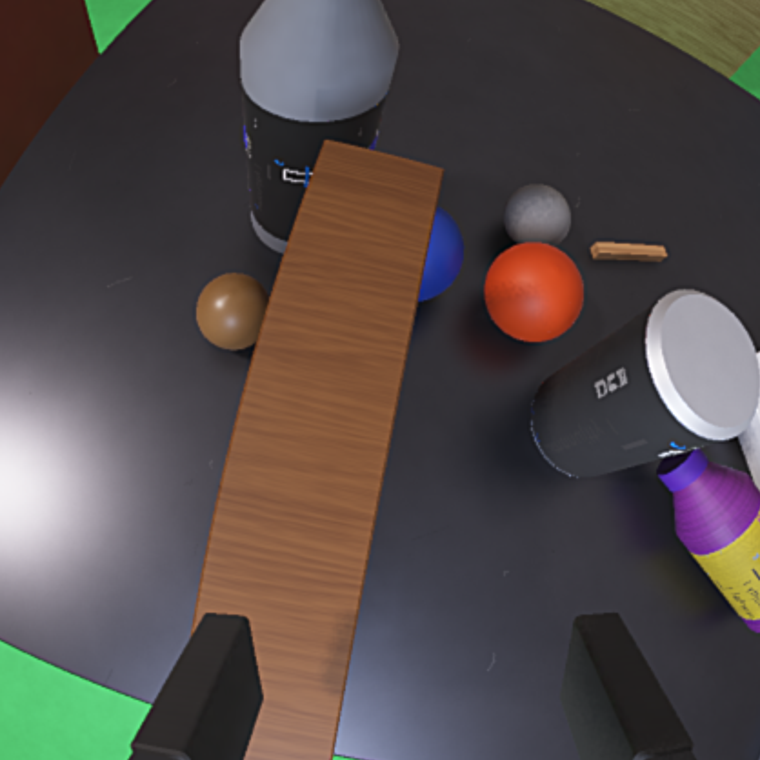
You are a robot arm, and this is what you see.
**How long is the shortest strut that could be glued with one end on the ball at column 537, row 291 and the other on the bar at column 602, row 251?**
5.4 centimeters.

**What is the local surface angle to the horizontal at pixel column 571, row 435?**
90 deg.

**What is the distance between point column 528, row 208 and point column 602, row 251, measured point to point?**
7.3 centimeters.

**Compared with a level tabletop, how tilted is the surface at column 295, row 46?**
62 deg.

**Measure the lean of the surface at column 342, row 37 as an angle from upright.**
28 deg.

